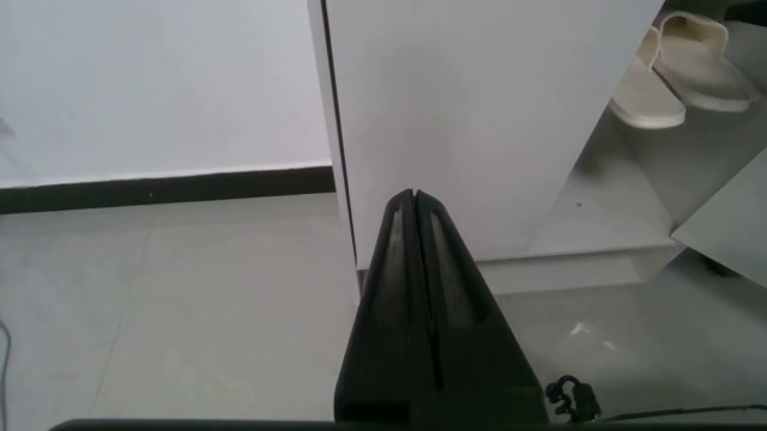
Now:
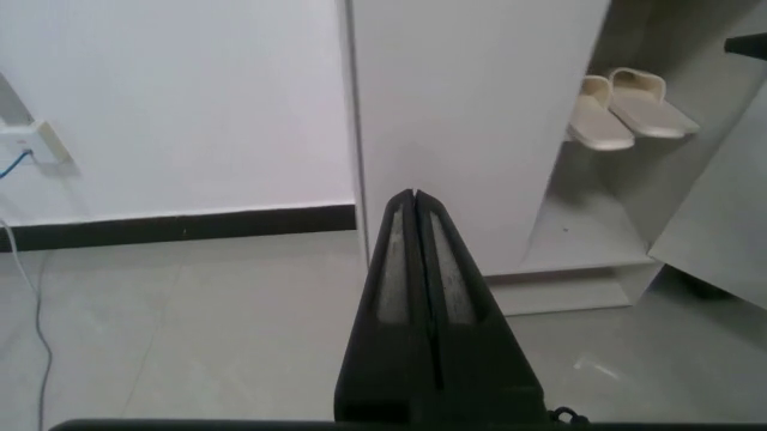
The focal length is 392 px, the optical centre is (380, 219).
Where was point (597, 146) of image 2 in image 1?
[639, 123]
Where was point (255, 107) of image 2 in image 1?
[215, 54]
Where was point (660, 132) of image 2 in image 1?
[717, 104]
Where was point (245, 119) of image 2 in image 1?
[204, 68]
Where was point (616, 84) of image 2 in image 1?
[665, 33]
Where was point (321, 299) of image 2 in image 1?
[305, 275]
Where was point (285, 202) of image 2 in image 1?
[262, 164]
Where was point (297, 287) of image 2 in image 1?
[278, 261]
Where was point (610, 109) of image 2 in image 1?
[655, 68]
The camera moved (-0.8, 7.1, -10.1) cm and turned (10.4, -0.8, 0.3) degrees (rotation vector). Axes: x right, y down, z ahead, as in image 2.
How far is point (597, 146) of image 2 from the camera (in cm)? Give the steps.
In image 1: (639, 123)
Lens distortion: small
With the camera's turn undone = (639, 123) rotated by (-10.4, 0.8, -0.3) degrees = (639, 194)
Parallax in y = 194 − 146 = 48 px
Pixels from centre = 194 − 219 = -25 px
Depth = (focal length × move down − pixels from centre × move ahead) ÷ parallax = (392 × 7.1 − (-25) × (-10.1)) ÷ 48 = (2783.2 − 252.5) ÷ 48 = 2530.7 ÷ 48 = 52.7 cm
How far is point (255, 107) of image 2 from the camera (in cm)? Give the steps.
In image 1: (215, 54)
Lens distortion: small
With the camera's turn undone = (215, 54) rotated by (-10.4, 0.8, -0.3) degrees = (230, 134)
Parallax in y = 134 − 107 = 27 px
Pixels from centre = 134 − 219 = -85 px
Depth = (focal length × move down − pixels from centre × move ahead) ÷ parallax = (392 × 7.1 − (-85) × (-10.1)) ÷ 27 = (2783.2 − 858.5) ÷ 27 = 1924.7 ÷ 27 = 71.3 cm
